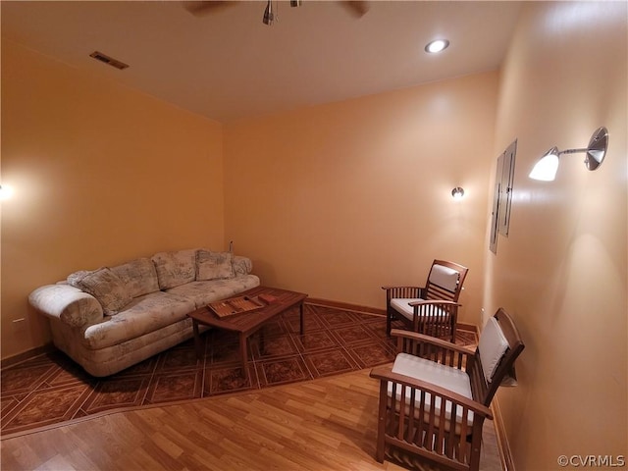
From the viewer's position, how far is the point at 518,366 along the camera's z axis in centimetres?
146

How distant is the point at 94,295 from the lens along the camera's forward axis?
2373mm

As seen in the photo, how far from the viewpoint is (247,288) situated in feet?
11.3

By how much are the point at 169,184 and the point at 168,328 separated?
6.88ft

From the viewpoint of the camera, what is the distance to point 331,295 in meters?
3.90

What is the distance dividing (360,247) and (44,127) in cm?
368

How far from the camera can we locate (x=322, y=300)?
3953 millimetres

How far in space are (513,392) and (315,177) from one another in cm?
315

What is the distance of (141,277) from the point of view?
301 cm

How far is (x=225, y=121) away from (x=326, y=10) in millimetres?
2933

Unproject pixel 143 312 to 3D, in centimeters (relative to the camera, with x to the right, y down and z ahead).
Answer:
(-160, 72, 242)

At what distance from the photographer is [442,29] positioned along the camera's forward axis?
2164 mm

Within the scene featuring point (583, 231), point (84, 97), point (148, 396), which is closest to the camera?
point (583, 231)

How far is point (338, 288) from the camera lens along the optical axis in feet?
12.6

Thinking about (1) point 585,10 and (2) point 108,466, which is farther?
(2) point 108,466

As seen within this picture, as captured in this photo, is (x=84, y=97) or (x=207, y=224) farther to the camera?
(x=207, y=224)

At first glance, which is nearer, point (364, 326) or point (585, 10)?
point (585, 10)

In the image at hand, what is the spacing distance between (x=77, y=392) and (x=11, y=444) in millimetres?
464

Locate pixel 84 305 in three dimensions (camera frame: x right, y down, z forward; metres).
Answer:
(-1.89, 0.58, 2.12)

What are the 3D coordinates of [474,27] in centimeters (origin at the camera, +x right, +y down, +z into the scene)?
(134, -173, 215)

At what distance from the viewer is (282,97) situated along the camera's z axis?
3494mm

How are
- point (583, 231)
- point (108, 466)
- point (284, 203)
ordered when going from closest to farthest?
point (583, 231) → point (108, 466) → point (284, 203)

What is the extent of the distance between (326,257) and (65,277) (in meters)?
3.03
